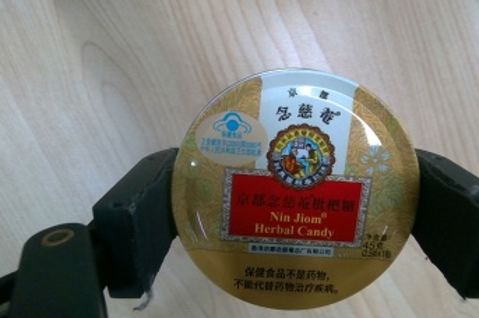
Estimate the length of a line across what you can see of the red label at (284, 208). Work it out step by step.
Actual span ≈ 3.3 cm
Edge pixels: (229, 204), (363, 214)
Span in the image = √((363 − 229)² + (214 − 204)²) = 134 px
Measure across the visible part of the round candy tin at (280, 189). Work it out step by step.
Actual span ≈ 6.0 cm
Edge pixels: (172, 189), (418, 189)
Span in the image = 418 − 172 = 246 px
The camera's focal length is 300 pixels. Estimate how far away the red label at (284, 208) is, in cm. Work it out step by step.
Distance from the camera = focal length × actual span ÷ span in the image = 300 × 3.3 ÷ 134 = 7.4 cm
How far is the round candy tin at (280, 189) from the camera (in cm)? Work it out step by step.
Distance from the camera = focal length × actual span ÷ span in the image = 300 × 6.0 ÷ 246 = 7.3 cm
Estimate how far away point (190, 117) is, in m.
0.164
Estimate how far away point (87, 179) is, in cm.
16.4
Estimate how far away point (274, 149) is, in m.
0.071
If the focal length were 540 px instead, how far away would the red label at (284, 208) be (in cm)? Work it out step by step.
Distance from the camera = focal length × actual span ÷ span in the image = 540 × 3.3 ÷ 134 = 13.3 cm
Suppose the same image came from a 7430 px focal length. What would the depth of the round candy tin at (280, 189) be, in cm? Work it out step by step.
Distance from the camera = focal length × actual span ÷ span in the image = 7430 × 6.0 ÷ 246 = 181.2 cm
